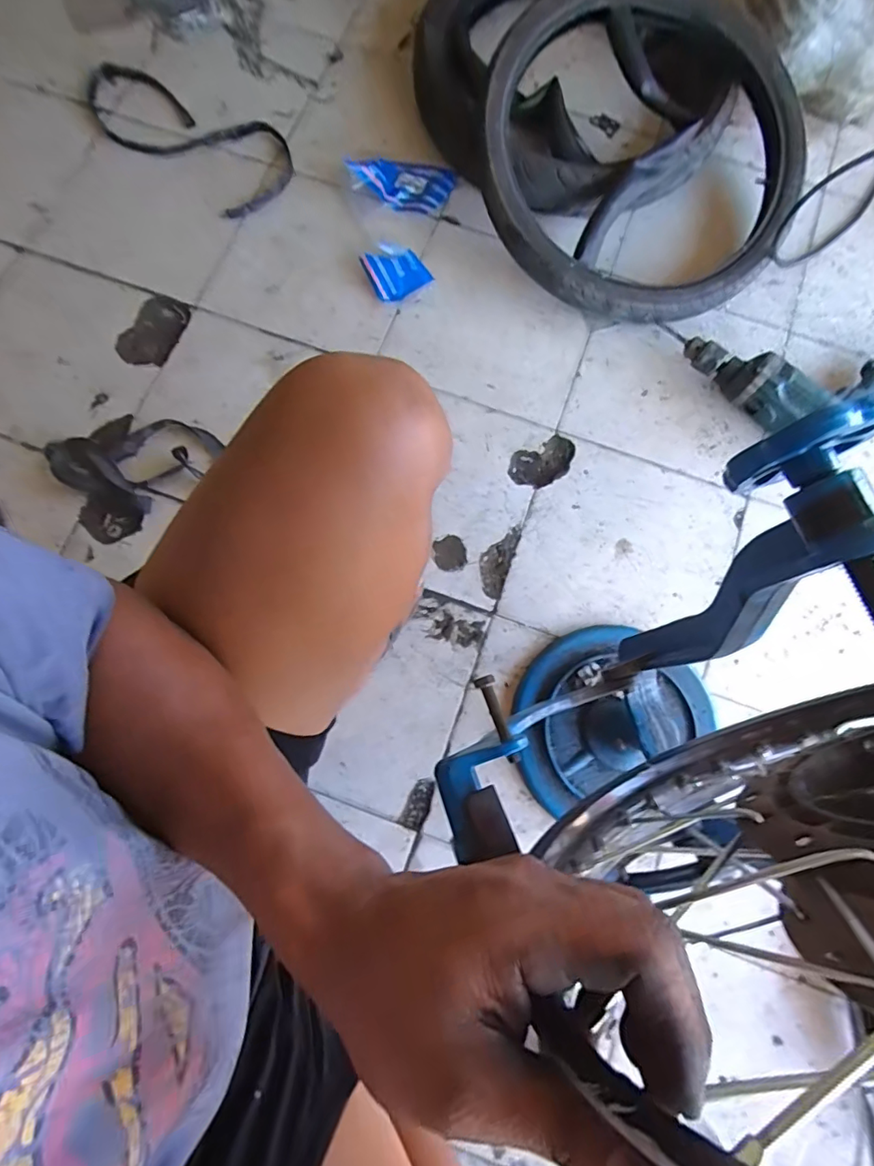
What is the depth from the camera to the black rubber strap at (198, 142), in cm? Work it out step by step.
Edges: (96, 68), (280, 193)
Physical size parallel to the image plane ≈ 36.9 cm
Size in the image = √((280 - 96)² + (193 - 68)²) = 222 px
Focal length ≈ 510 px
Depth = focal length × physical size / size in the image = 510 × 36.9 / 222 = 84.8 cm
